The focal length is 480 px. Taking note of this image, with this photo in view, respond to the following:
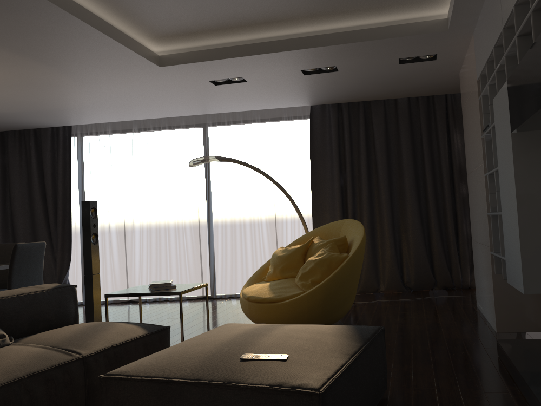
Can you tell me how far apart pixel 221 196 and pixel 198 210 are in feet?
1.25

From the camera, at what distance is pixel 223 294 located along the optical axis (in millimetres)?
6785

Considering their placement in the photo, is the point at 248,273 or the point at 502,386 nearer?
the point at 502,386

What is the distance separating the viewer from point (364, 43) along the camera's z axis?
4008 mm

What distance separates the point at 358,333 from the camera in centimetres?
247

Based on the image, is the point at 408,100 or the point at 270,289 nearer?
the point at 270,289

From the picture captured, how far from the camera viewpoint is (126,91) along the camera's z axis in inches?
208

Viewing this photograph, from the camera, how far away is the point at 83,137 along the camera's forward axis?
7.26 m

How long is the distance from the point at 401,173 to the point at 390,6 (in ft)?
8.89

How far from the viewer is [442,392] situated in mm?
2593

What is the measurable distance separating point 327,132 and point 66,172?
3.78 meters

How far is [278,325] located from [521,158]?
5.68 ft

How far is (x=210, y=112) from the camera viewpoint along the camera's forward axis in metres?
6.32

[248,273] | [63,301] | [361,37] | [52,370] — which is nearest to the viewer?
[52,370]

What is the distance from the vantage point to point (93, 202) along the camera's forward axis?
13.0 ft

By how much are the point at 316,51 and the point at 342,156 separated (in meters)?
2.26

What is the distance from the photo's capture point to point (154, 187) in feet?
23.2

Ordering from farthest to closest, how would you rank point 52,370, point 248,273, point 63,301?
point 248,273, point 63,301, point 52,370

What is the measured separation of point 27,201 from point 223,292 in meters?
3.11

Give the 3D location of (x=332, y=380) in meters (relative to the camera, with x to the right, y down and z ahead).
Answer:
(0.24, 0.69, 1.86)

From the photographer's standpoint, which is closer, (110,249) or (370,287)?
(370,287)

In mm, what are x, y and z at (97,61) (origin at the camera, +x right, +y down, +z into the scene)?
(-1494, -1231, 4324)

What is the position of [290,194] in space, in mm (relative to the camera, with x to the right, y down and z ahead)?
(288, -118, 6692)
